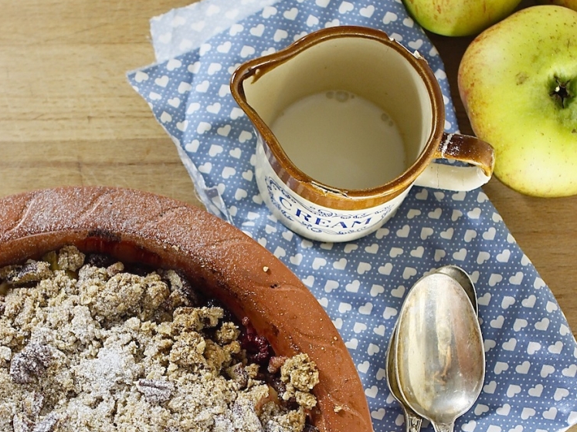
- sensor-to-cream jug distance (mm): 551
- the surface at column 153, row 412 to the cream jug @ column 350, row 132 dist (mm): 188
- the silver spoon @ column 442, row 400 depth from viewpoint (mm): 523
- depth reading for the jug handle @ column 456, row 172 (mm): 517
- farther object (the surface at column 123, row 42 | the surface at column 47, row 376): surface at column 123, row 42
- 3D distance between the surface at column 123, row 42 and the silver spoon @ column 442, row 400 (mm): 244
